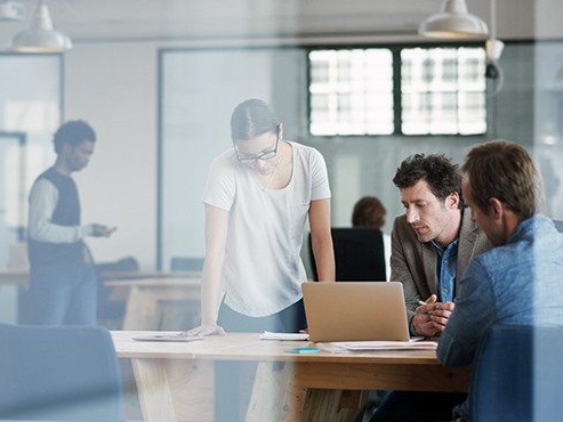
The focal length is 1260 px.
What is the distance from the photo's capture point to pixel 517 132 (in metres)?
9.91

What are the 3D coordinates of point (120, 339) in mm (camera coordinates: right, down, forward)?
(-447, 357, 3479)

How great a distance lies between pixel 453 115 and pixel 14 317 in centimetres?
395

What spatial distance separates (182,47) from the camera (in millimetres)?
10366

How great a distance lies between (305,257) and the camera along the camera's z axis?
19.6 ft

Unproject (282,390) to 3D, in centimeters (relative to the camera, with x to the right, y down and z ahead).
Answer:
(0, 44, 310)

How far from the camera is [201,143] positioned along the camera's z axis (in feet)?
33.8

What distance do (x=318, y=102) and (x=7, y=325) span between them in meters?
7.46

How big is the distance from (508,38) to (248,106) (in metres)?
6.49

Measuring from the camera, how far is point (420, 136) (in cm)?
999

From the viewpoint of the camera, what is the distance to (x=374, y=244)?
5.75 meters

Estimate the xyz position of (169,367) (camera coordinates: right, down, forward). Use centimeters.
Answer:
(-28, 40, 319)

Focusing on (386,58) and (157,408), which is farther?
(386,58)

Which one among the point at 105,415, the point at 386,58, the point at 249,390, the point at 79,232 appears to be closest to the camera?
the point at 105,415

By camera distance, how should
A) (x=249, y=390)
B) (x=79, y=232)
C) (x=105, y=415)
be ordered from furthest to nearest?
(x=79, y=232)
(x=249, y=390)
(x=105, y=415)

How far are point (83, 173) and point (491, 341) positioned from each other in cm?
807

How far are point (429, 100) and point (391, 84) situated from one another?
338 mm

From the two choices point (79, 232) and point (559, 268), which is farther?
point (79, 232)

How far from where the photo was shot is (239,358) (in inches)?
121

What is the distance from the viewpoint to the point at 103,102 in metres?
10.5

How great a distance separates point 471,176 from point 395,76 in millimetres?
7269

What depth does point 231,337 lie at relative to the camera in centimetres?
354

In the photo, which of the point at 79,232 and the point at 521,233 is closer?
the point at 521,233
